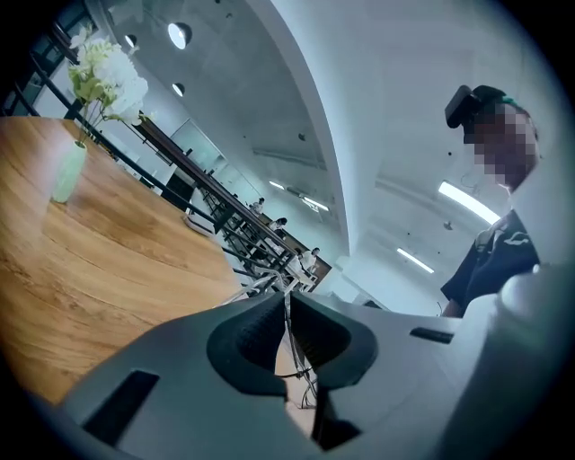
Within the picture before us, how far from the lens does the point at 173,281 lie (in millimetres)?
265

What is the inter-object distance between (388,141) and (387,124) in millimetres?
355

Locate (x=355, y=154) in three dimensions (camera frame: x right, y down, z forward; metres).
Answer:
(0.991, -1.042, 1.677)

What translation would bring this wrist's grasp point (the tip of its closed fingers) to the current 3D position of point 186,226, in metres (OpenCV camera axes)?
(-0.463, -0.059, 0.437)

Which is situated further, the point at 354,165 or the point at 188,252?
the point at 354,165

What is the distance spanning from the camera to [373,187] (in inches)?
111.20

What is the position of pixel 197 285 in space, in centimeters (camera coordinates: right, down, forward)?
(-24.7, 16.0, 32.7)

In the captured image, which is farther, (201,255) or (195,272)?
(201,255)

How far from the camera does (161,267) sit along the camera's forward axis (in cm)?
26.4

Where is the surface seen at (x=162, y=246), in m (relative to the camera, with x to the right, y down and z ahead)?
(-0.364, 0.055, 0.320)

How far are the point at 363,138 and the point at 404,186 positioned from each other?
73.47 inches

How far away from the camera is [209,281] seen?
386mm

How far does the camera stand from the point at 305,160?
13.466 ft

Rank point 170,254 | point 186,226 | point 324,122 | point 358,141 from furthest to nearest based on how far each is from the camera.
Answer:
point 358,141
point 324,122
point 186,226
point 170,254

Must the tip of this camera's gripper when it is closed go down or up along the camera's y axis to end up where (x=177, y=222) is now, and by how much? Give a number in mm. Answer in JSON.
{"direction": "up", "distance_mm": 79}

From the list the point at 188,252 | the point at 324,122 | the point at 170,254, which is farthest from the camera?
the point at 324,122

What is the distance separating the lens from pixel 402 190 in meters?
2.555

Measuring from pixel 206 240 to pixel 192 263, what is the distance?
24.5 centimetres

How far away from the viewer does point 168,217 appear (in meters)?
0.465

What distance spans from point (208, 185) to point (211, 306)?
779 millimetres

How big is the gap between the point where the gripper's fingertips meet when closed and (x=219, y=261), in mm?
540

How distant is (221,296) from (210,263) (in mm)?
160

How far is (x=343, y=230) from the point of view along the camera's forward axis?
3.157 metres

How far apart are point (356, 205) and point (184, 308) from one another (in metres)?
2.970

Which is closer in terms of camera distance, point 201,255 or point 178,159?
point 201,255

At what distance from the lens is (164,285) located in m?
0.235

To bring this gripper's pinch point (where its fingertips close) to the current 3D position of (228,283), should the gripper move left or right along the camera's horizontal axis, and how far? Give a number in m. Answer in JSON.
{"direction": "left", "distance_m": 0.219}
